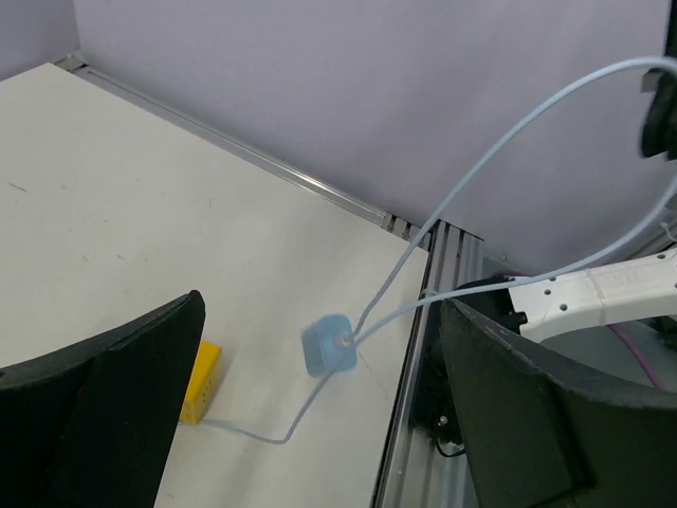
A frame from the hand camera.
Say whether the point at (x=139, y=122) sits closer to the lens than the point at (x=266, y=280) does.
no

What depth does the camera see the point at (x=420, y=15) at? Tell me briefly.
That's 536 millimeters.

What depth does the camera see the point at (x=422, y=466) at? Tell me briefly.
459 millimeters.

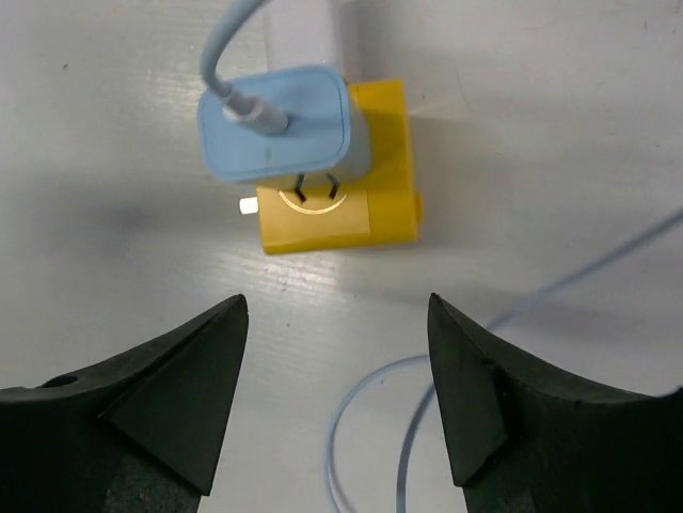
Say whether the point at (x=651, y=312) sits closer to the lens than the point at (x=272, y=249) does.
no

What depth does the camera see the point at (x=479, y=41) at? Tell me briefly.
That's 188 millimeters.

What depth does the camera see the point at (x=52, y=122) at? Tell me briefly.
235 millimeters.

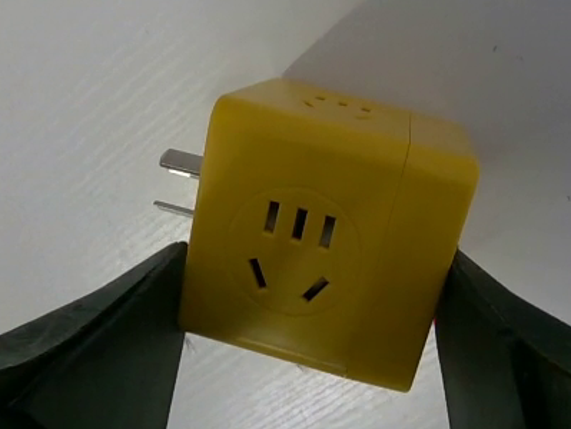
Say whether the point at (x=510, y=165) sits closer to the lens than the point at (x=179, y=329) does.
no

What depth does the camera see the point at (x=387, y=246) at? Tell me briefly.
That's 117 millimeters.

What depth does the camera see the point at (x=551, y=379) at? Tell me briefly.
67 millimeters.

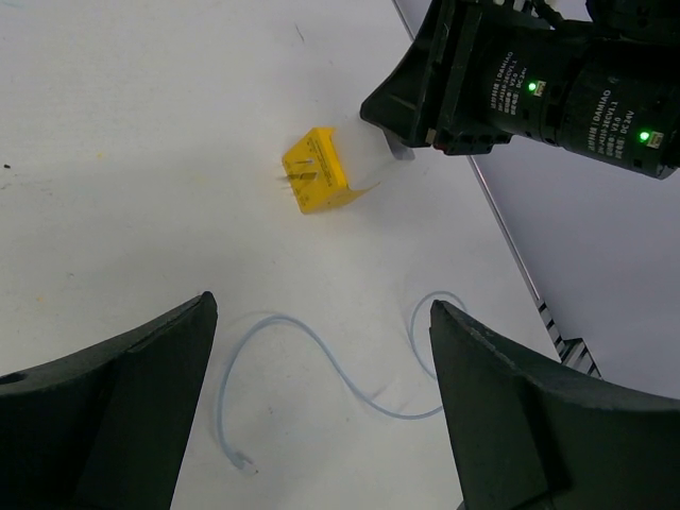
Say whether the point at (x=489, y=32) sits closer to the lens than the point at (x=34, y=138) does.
yes

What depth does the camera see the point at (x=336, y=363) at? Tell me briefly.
That's 363 millimeters.

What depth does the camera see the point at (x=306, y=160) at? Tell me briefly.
370 millimeters.

